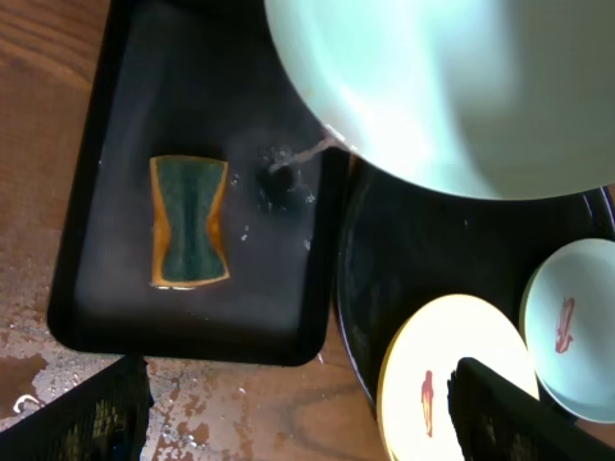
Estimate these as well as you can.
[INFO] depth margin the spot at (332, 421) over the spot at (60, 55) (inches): 2.5
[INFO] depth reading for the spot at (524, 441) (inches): 2.6
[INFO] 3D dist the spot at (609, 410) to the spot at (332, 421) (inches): 12.5
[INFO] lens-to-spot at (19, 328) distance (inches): 10.8
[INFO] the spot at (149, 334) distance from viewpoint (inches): 12.0
